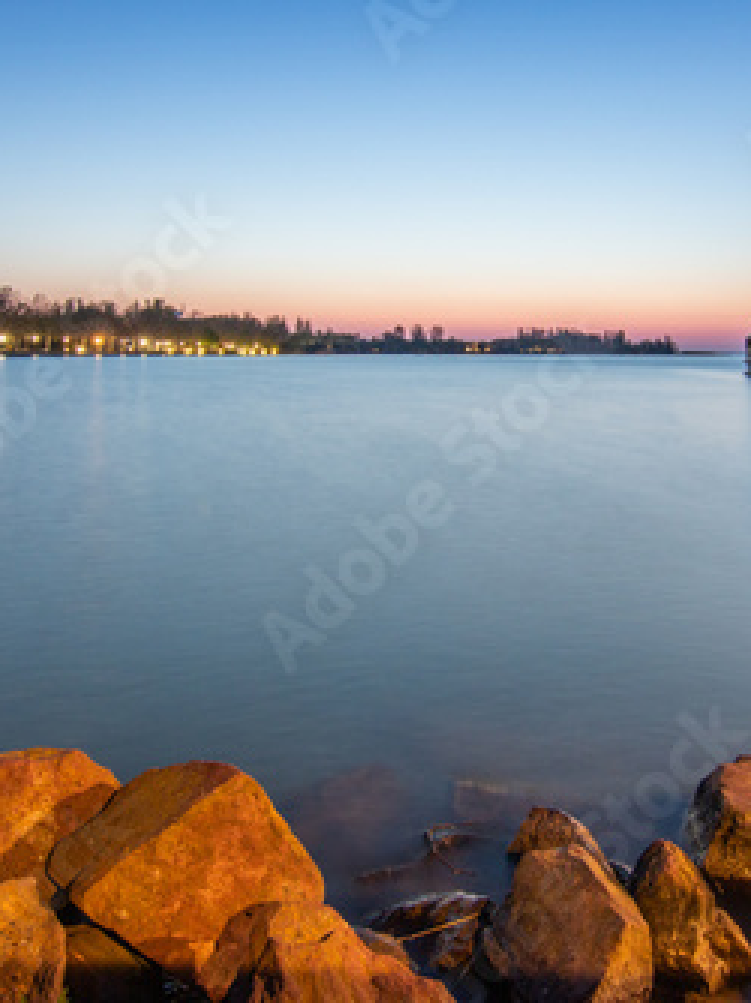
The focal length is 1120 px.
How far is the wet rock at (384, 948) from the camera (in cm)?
463.1
